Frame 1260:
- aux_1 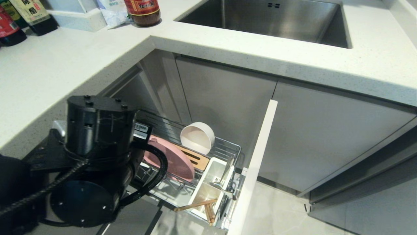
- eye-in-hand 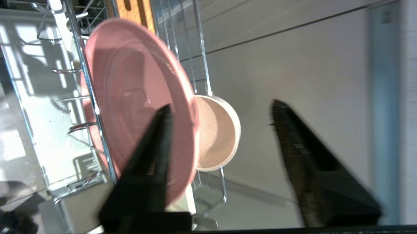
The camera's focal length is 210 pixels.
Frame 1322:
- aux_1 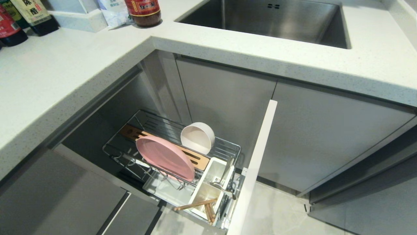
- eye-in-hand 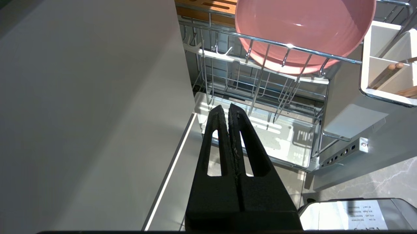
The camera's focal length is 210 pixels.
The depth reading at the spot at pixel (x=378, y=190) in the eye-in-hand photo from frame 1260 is 290 mm.
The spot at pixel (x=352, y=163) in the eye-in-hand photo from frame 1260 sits 308 mm from the camera.
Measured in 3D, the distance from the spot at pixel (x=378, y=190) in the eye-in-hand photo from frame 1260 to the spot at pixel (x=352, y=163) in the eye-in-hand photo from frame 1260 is 46 mm.
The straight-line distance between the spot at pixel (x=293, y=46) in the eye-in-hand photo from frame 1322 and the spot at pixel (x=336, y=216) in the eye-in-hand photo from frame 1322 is 428 mm.
